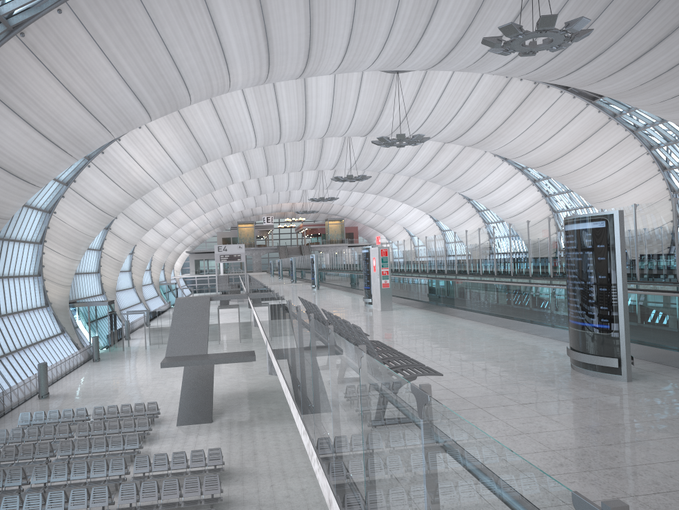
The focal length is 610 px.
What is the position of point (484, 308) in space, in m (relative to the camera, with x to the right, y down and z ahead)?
(3.14, 1.17, 13.23)

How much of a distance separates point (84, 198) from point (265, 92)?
14556 mm

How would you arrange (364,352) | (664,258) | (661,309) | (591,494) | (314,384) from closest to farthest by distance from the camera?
(364,352) → (591,494) → (314,384) → (661,309) → (664,258)

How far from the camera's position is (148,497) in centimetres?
1645

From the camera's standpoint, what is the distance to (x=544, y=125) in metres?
47.5

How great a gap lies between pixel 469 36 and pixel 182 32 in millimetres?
13761

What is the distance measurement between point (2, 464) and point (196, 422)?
749 cm

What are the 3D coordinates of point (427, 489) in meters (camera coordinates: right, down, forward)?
(0.27, 0.72, 1.88)

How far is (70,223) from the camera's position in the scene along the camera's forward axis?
43.1m

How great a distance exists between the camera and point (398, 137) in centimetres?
3975

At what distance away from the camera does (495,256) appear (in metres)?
16.2

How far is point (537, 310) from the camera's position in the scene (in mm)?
10884

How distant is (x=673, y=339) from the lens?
24.6 feet

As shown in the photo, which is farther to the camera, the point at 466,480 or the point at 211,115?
the point at 211,115

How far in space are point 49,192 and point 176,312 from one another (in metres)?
16.4

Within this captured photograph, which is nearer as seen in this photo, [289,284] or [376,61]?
[376,61]

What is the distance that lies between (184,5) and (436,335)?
1852 cm

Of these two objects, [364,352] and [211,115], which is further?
[211,115]

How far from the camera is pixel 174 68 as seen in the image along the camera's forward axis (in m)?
26.6

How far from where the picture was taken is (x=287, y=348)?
716cm

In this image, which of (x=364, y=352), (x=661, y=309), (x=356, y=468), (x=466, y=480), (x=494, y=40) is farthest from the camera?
(x=494, y=40)

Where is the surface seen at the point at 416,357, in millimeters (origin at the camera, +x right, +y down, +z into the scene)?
(1123, 1508, 8961)

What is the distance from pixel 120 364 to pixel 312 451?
40.6m
